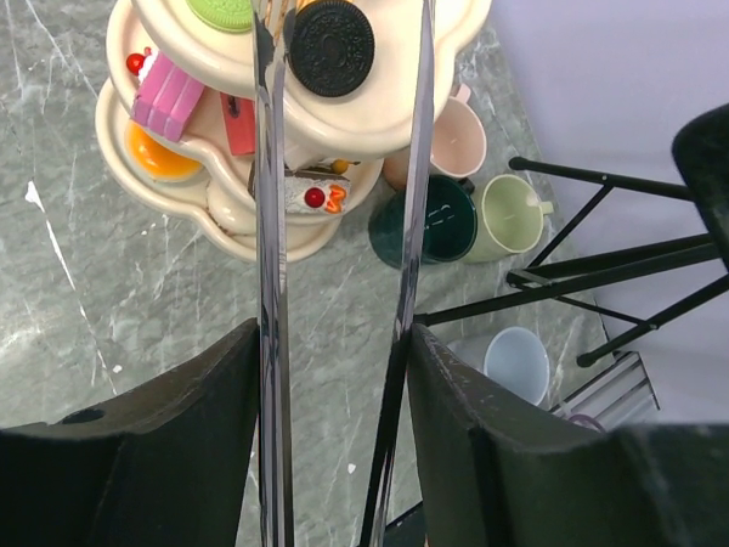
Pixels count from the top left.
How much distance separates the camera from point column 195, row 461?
8.6 centimetres.

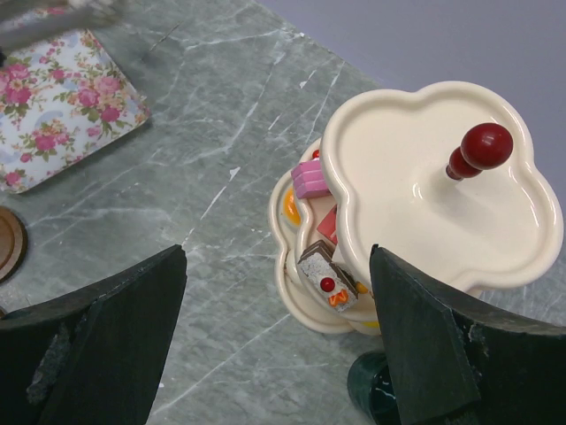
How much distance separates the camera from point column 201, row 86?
54.0 centimetres.

